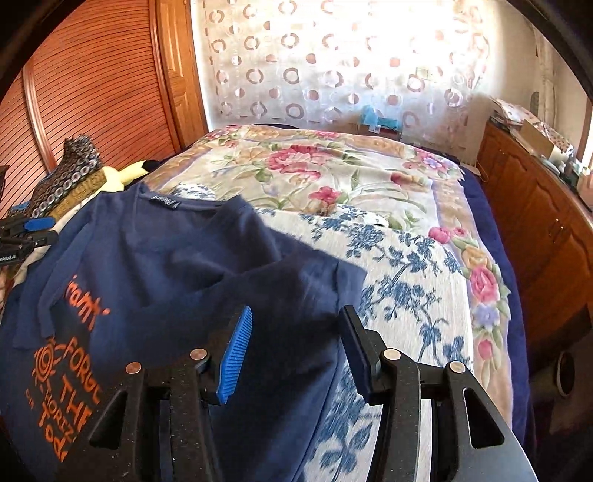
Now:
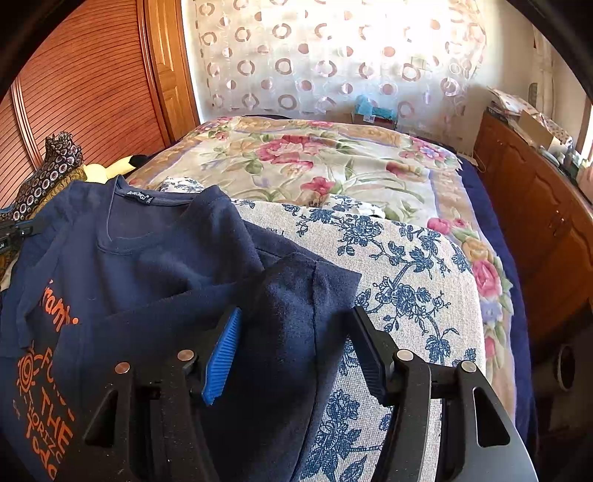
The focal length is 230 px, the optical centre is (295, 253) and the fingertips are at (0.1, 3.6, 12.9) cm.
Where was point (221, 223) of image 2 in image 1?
[247, 228]
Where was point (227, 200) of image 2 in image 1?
[250, 208]
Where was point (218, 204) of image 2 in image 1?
[244, 212]
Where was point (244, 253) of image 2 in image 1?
[268, 254]
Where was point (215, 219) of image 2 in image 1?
[242, 225]
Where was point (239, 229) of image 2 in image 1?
[264, 233]
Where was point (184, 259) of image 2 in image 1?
[215, 258]
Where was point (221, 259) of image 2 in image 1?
[249, 258]
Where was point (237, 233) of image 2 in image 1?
[261, 237]
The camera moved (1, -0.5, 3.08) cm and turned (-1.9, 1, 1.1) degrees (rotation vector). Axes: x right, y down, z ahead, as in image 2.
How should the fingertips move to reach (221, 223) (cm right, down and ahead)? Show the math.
Match in image 1: (247, 228)
Lens distortion: too large to triangulate
Estimated depth ≈ 16.3 cm
Right of the camera ≈ -5.5 cm
Down from the camera ≈ -2.2 cm
From the fingertips = (right, down, depth) − fingertips = (-5.5, -2.2, 16.3) − (0.1, 3.6, 12.9) = (-5.6, -5.8, 3.4) cm
Between the fingers? no
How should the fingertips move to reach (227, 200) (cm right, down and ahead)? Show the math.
Match in image 1: (250, 208)
Lens distortion: too large to triangulate
Estimated depth ≈ 17.9 cm
Right of the camera ≈ -5.5 cm
Down from the camera ≈ -4.3 cm
From the fingertips = (right, down, depth) − fingertips = (-5.5, -4.3, 17.9) − (0.1, 3.6, 12.9) = (-5.6, -7.9, 5.0) cm
Between the fingers? no
